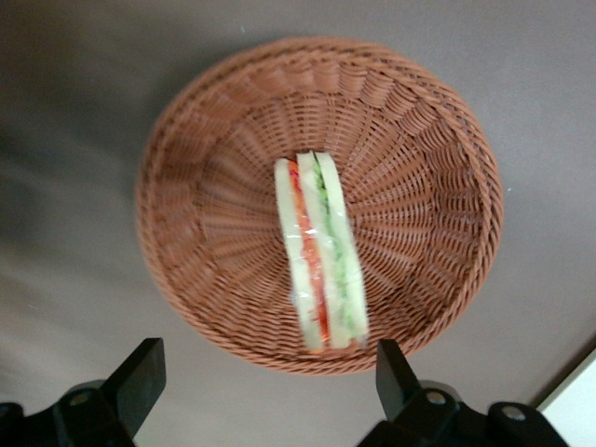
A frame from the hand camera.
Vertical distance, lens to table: 32.0 cm
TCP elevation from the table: 19.2 cm
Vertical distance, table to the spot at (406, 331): 4.7 cm
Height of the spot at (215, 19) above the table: 0.0 cm
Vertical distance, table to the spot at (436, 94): 5.0 cm
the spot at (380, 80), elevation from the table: 4.1 cm
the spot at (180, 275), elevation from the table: 4.0 cm
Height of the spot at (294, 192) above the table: 5.6 cm
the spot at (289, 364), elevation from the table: 5.6 cm
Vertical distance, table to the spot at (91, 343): 0.0 cm
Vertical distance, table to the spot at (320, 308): 11.1 cm
